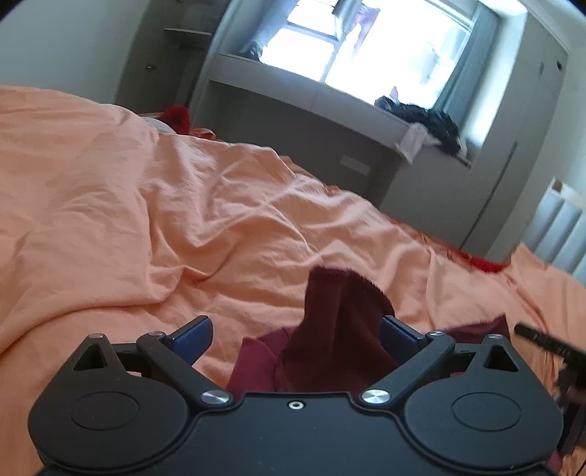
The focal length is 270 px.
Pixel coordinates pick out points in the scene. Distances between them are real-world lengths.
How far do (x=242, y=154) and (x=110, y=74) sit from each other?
56.34 inches

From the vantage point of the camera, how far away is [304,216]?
1.577ft

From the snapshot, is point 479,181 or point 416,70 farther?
point 416,70

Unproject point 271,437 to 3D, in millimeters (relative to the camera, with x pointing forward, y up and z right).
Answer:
(50, -40, -5)

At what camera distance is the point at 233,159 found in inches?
22.40

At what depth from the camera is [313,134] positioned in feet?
6.70

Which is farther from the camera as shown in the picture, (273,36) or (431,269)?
(273,36)

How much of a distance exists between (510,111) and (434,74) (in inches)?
33.65

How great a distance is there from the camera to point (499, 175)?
1535mm

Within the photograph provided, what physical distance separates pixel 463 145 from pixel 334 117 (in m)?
0.95

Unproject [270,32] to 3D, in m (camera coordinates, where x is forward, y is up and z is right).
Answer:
(1.500, 1.600, -0.190)

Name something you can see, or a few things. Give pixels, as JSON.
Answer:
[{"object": "dark red garment", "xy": [340, 329]}]

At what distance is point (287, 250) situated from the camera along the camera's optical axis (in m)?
0.38

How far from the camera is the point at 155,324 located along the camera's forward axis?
19.5 cm

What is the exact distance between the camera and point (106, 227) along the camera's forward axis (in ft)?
0.77

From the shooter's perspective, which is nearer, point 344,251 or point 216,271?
point 216,271

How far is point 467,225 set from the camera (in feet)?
5.71

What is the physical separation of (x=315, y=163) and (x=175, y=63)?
1443 millimetres
